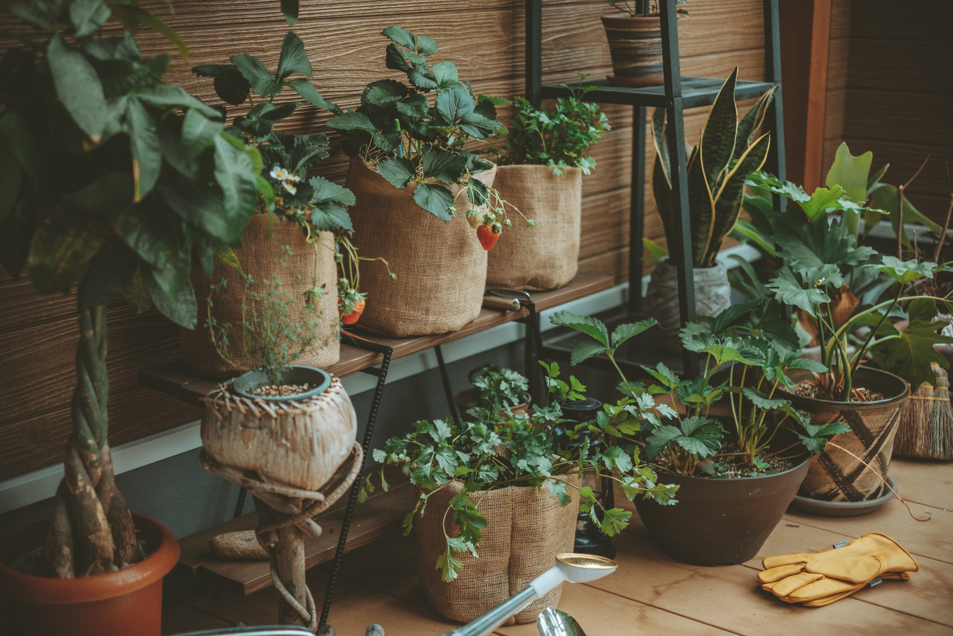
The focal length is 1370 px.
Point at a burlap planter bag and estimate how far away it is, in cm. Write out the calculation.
Location: (416, 257)
Endpoints: (360, 160), (448, 330)
Size in pixels = √((448 − 360)² + (330 − 160)²) = 191 px
True size ≈ 26.7 cm
Depth = focal length × true size / size in pixels = 1370 × 26.7 / 191 = 191.5 cm
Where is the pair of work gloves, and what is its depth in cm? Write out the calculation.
Location: (836, 570)
Endpoints: (761, 586), (912, 557)
Size in pixels = √((912 − 761)² + (586 − 557)²) = 154 px
True size ≈ 23.2 cm
Depth = focal length × true size / size in pixels = 1370 × 23.2 / 154 = 206.4 cm
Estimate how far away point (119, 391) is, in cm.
191.7
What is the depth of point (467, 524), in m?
1.87
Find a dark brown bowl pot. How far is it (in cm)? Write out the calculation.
Location: (722, 513)
Endpoints: (656, 540), (806, 473)
Size in pixels = √((806 − 656)² + (540 − 473)²) = 164 px
True size ≈ 25.3 cm
Depth = focal length × true size / size in pixels = 1370 × 25.3 / 164 = 211.3 cm
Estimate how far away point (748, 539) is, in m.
2.13
